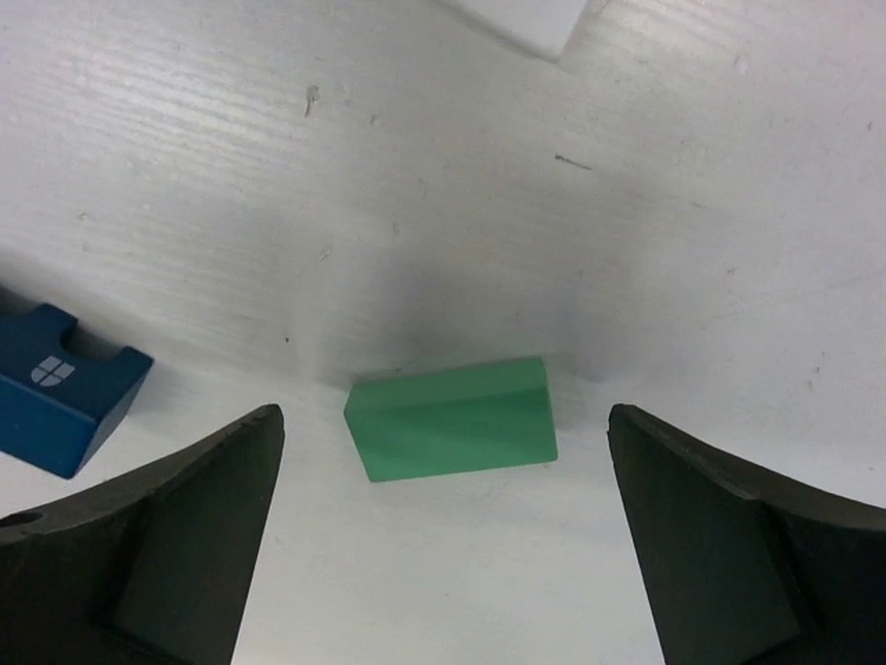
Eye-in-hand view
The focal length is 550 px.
Want the blue block at pixel (62, 402) closer to the image centre? Push it from which side, left or right?
a: right
b: left
b
Scanning this image right to left, as in Arabic, would you reach the blue block at pixel (62, 402) before or after the centre?
a: before
b: after
b
